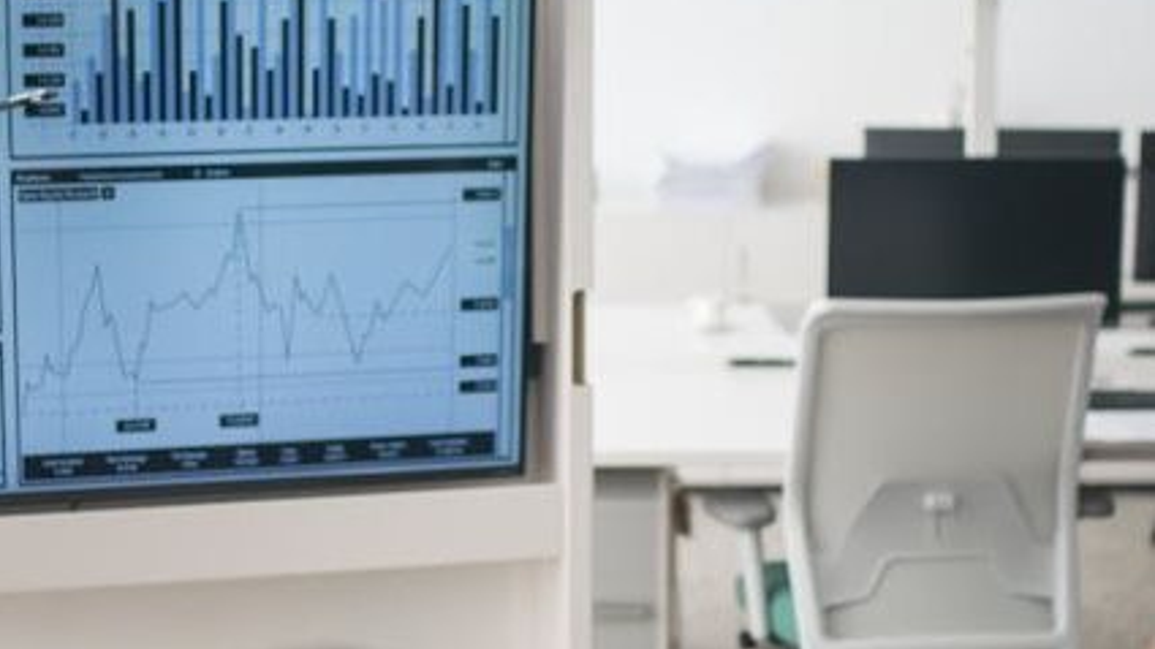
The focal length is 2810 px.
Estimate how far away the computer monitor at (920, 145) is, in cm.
684.4
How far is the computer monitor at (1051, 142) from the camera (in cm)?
709.0
